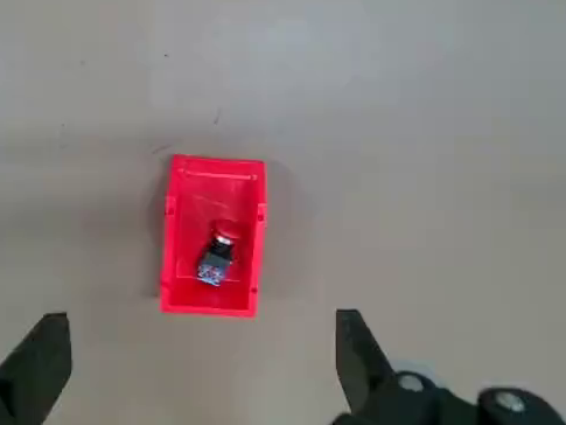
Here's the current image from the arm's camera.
The distance between the camera and the red box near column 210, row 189 comes out to 57.1 cm.
